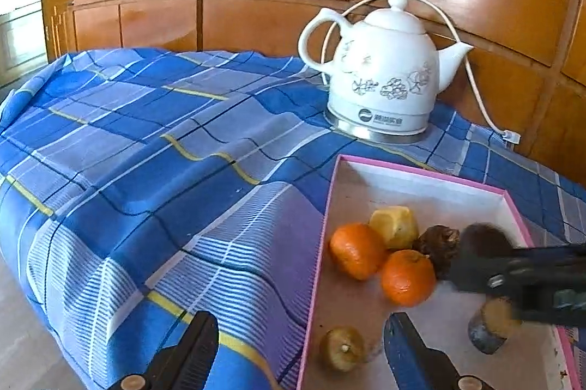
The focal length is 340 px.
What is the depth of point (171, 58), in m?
0.65
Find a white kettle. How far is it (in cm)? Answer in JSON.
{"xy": [388, 74], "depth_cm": 36.6}
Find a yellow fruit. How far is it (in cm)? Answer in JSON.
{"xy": [394, 224], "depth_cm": 24.8}
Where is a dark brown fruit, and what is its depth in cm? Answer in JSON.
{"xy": [437, 243], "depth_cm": 24.5}
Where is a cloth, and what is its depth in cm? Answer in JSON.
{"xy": [143, 187], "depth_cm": 30.4}
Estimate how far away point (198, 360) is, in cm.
9.1
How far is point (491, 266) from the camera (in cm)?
14.2
